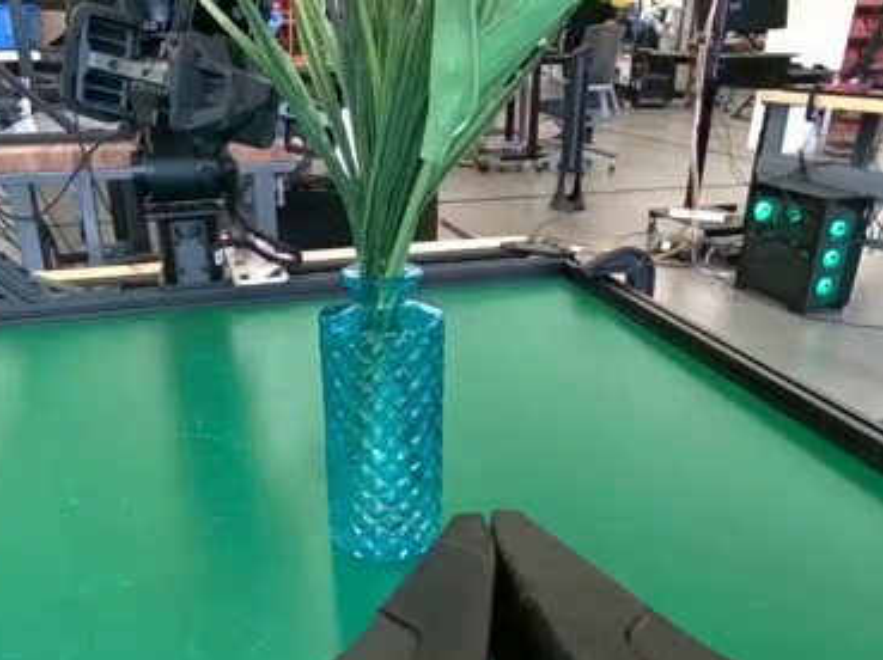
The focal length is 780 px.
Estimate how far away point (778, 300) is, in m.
3.31
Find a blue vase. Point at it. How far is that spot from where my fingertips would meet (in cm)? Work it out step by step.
Where the fingertips would meet: pixel (473, 559), depth ~ 10.9 cm
Blue vase: pixel (381, 331), depth ~ 32.7 cm
Forward = object depth - fingertip depth = 32.7 - 10.9 = 21.8 cm
Right of the fingertips ~ -1.8 cm
Down from the fingertips ~ -5.9 cm
Distance = sqrt(forward**2 + right**2 + down**2) = sqrt(21.8**2 + (-1.8)**2 + (-5.9)**2) = 22.7 cm
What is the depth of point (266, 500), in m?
0.41
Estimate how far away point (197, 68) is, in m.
0.49
